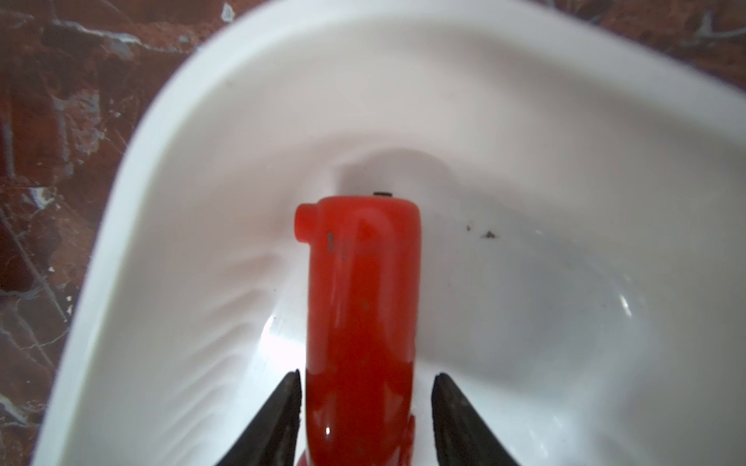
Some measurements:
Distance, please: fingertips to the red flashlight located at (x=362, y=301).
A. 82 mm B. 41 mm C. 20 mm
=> B.
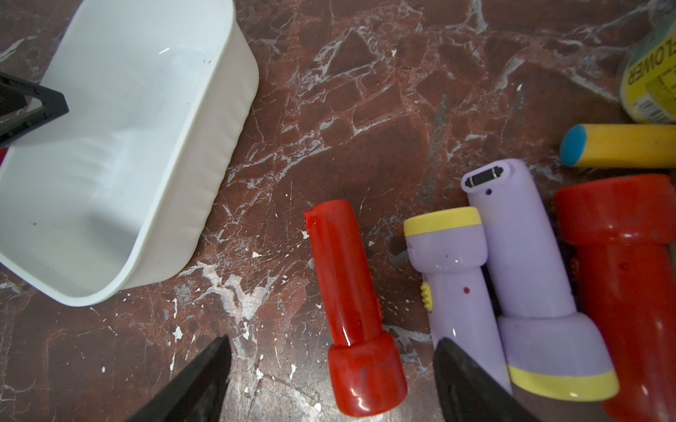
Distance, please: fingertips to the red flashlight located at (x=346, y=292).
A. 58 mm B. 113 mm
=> A.
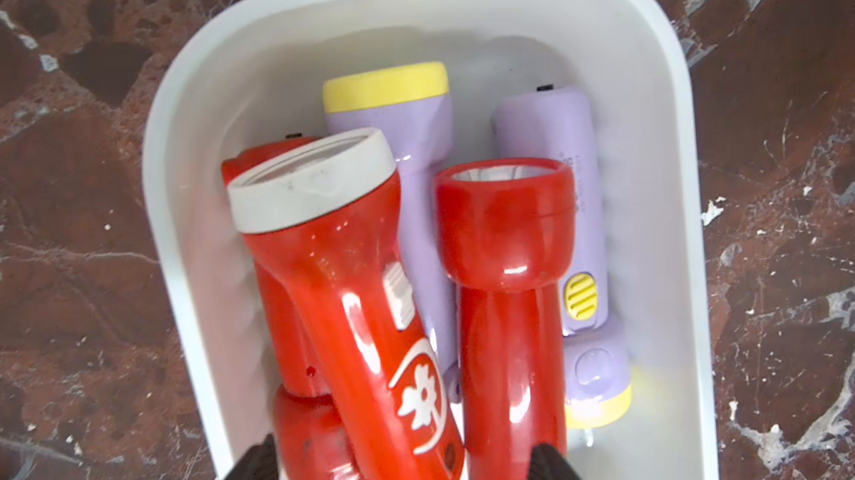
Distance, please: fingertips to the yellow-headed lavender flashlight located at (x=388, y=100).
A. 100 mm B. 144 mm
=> A.
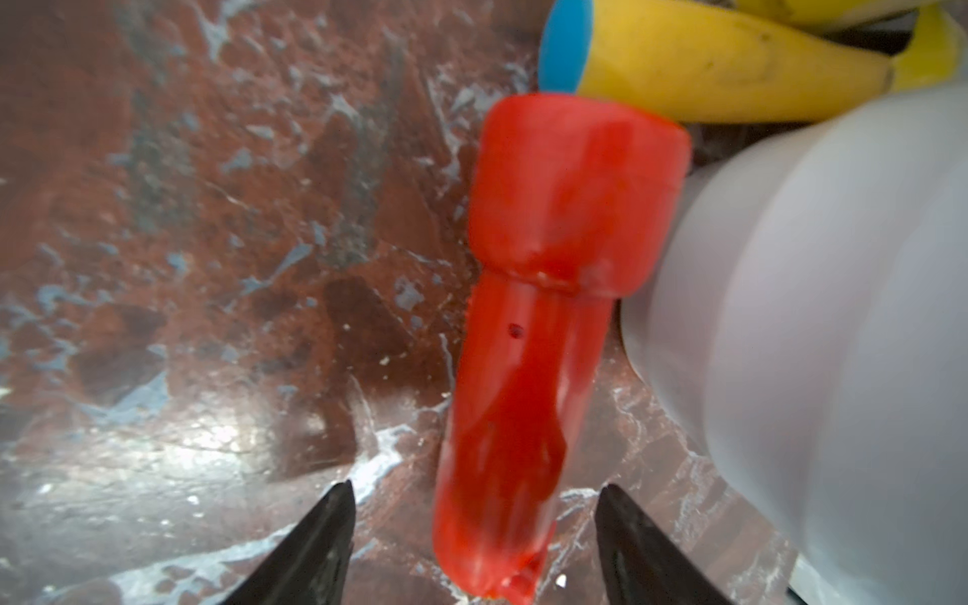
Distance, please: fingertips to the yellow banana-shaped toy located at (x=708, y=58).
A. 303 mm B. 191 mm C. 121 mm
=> C.
